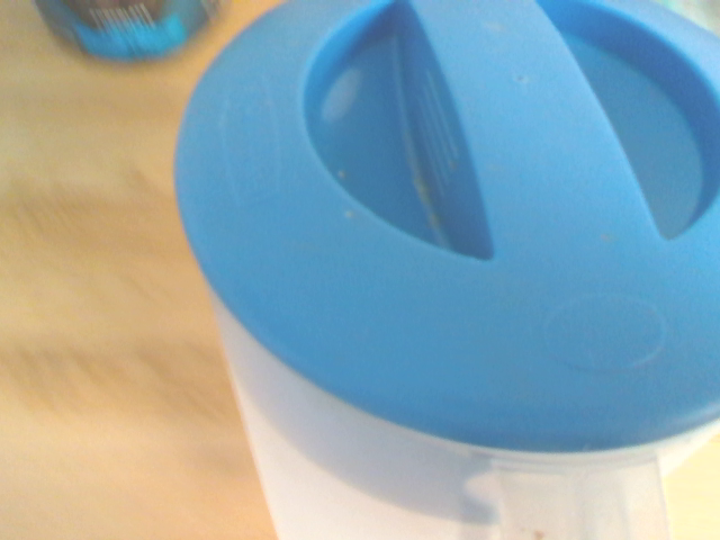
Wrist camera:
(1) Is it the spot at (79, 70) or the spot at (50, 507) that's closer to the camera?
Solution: the spot at (50, 507)
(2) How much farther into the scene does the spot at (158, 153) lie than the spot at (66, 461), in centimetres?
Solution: 6.4 cm
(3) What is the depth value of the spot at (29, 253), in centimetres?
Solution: 42.2 cm
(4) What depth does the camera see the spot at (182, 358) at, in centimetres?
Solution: 40.8 cm
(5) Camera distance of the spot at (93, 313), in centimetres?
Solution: 41.3 cm
